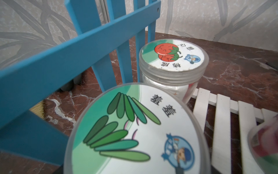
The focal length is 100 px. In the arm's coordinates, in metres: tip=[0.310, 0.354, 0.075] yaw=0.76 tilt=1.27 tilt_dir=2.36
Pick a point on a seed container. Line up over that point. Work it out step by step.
Seed container: at (135, 135)
Going straight down, the gripper lands at: (136, 143)
Offset right in the picture ~ 0.003 m
Offset up in the picture ~ -0.008 m (as if seen from straight overhead; perspective puts the point's pixel above the landing spot)
Picture right, in the arm's axes = (cos(yaw), sin(yaw)) = (cos(0.76), sin(0.76)) = (0.725, 0.689)
Picture up, in the arm's axes = (-sin(yaw), cos(yaw)) = (-0.689, 0.725)
Move = offset right * picture right + offset up * picture up = 0.003 * (0.725, 0.689) + (-0.008) * (-0.689, 0.725) = (0.008, -0.004) m
New position = tip + move = (0.310, 0.354) + (0.008, -0.004) = (0.318, 0.350) m
Distance to move = sqrt(0.008**2 + (-0.004)**2) = 0.009 m
Lined up before the move (within 0.02 m)? 0.009 < 0.02, so yes
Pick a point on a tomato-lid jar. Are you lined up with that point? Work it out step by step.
Tomato-lid jar: at (173, 55)
Going straight down, the gripper lands at: (136, 143)
Offset right in the picture ~ 0.049 m
Offset up in the picture ~ 0.079 m
Picture right, in the arm's axes = (cos(yaw), sin(yaw)) = (cos(0.76), sin(0.76)) = (0.725, 0.689)
Picture up, in the arm's axes = (-sin(yaw), cos(yaw)) = (-0.689, 0.725)
Move = offset right * picture right + offset up * picture up = 0.049 * (0.725, 0.689) + 0.079 * (-0.689, 0.725) = (-0.019, 0.091) m
New position = tip + move = (0.310, 0.354) + (-0.019, 0.091) = (0.291, 0.445) m
Distance to move = sqrt((-0.019)**2 + 0.091**2) = 0.093 m
Lined up (within 0.02 m)? 0.093 >= 0.02, so no
